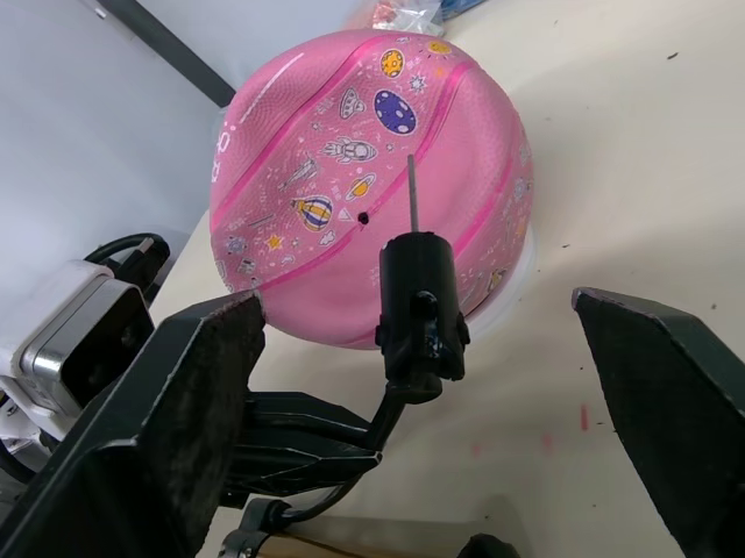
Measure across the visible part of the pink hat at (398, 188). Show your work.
Actual size ≈ 16.0 cm
Edges: (212, 188), (532, 188)
Apparent size = 532 − 212 = 320 px
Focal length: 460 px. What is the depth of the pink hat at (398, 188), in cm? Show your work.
Depth = focal length × actual size ÷ apparent size = 460 × 16.0 ÷ 320 = 23.0 cm
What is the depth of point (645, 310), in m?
0.08
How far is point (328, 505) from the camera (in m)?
0.24
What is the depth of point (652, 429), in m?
0.07
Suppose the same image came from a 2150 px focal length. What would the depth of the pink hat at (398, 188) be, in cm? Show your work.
Depth = focal length × actual size ÷ apparent size = 2150 × 16.0 ÷ 320 = 107.5 cm
